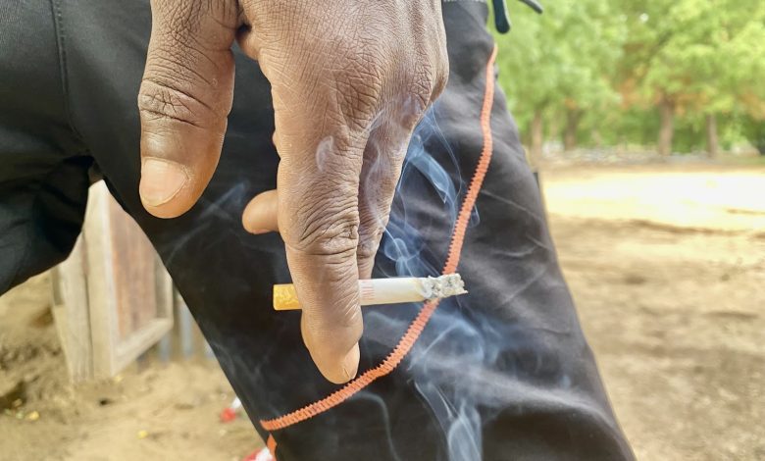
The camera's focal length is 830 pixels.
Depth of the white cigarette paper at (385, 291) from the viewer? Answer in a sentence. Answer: The camera sees the white cigarette paper at (385, 291) at a depth of 29.8 centimeters.
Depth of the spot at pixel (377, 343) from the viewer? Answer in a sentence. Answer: The camera sees the spot at pixel (377, 343) at a depth of 32.5 centimeters.
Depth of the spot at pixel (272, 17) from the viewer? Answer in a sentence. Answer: The camera sees the spot at pixel (272, 17) at a depth of 24.1 centimeters.
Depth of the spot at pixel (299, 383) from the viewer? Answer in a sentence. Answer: The camera sees the spot at pixel (299, 383) at a depth of 32.7 centimeters.
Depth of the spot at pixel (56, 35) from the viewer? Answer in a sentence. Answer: The camera sees the spot at pixel (56, 35) at a depth of 30.1 centimeters.
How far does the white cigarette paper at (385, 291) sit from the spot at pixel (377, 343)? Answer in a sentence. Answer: The straight-line distance between the spot at pixel (377, 343) and the white cigarette paper at (385, 291) is 3.5 centimeters.
